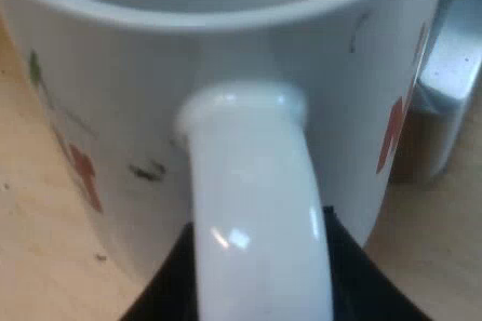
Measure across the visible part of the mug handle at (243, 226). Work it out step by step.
Physical span ≈ 1.7 cm
Opposite edges: (194, 232), (322, 218)
Span in pixels = sqrt((322 - 194)^2 + (232 - 218)^2) = 129 px
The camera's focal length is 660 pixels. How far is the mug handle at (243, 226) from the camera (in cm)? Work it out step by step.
Depth = focal length * physical span / span in pixels = 660 * 1.7 / 129 = 8.7 cm
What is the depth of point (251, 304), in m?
0.076
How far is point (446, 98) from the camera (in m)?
0.237
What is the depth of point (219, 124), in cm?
9.5
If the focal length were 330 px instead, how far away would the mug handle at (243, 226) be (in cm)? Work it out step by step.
Depth = focal length * physical span / span in pixels = 330 * 1.7 / 129 = 4.3 cm
